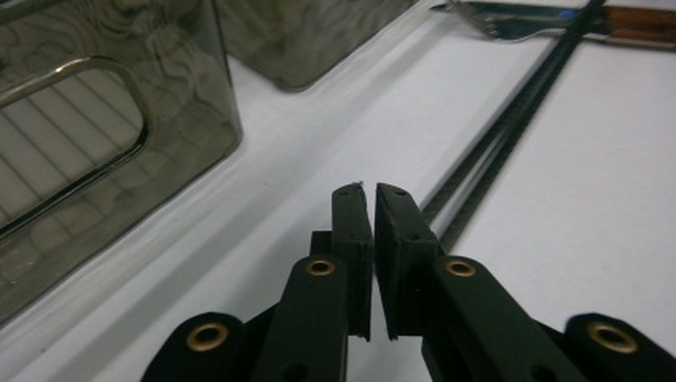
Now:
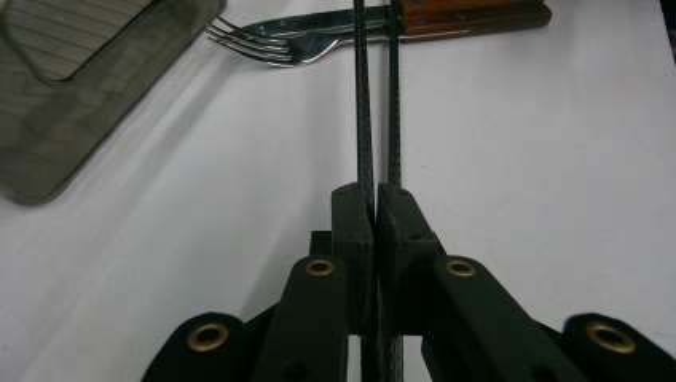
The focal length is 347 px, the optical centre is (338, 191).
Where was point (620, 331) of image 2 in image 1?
on the gripper
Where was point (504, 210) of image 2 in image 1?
out of view
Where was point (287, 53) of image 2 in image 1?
[496, 29]
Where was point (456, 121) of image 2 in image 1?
[655, 120]
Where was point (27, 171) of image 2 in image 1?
[308, 57]
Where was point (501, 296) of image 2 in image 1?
on the gripper
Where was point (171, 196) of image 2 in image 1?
[394, 112]
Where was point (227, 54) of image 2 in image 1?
[441, 20]
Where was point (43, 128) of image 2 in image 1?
[331, 26]
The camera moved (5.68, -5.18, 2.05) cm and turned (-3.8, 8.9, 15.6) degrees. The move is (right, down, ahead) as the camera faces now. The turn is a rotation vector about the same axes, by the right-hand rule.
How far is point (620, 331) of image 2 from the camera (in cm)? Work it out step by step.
Match in image 1: it moves with the camera, so can't triangulate
Estimated depth ≈ 5.7 cm
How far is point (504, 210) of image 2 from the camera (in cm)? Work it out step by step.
Match in image 1: out of view, so can't triangulate
Estimated depth ≈ 14.9 cm
